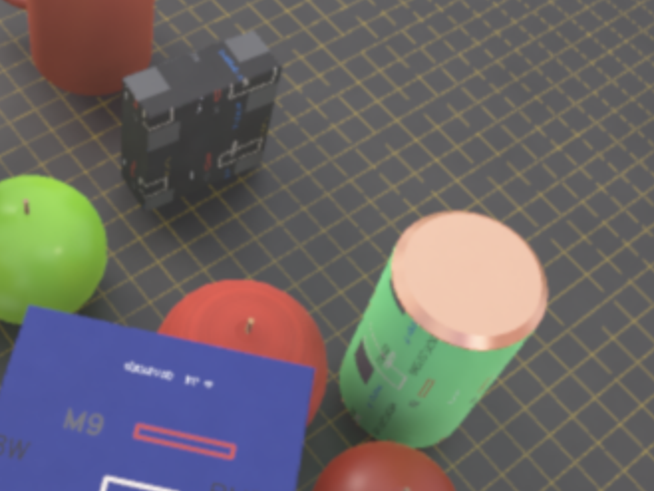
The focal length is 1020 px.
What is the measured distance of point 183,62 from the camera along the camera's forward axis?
1.660 ft

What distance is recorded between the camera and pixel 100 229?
49.0 centimetres

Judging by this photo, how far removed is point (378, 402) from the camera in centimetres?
48.0

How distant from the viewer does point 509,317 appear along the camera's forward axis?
41.9cm

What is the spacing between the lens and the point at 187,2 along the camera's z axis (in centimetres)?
64.3

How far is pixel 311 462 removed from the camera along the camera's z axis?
0.500m
